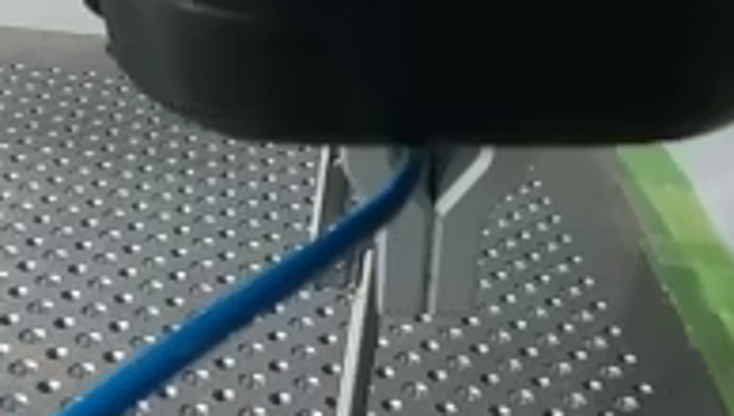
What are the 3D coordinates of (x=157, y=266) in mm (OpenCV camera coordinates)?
(-87, 24, 475)

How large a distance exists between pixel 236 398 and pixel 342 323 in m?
0.069

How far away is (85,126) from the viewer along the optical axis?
59.2 cm

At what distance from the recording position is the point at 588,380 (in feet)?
1.450

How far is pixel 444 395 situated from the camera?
1.378 ft

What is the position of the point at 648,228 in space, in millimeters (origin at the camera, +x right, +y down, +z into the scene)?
(139, 10, 571)

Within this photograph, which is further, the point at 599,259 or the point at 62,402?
the point at 599,259

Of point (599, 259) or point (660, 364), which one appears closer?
point (660, 364)

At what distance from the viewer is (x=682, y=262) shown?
0.544 meters

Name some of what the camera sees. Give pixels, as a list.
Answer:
- cable (96,410)

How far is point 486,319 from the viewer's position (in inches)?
18.57

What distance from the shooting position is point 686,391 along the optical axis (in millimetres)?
444

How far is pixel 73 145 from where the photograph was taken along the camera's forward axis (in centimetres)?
56.9

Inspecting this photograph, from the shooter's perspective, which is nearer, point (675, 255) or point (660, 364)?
point (660, 364)

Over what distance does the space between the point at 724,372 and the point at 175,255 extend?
23.1cm

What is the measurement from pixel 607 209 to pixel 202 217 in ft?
0.681

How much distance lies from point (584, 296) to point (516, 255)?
0.040m

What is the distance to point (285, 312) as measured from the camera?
1.499ft
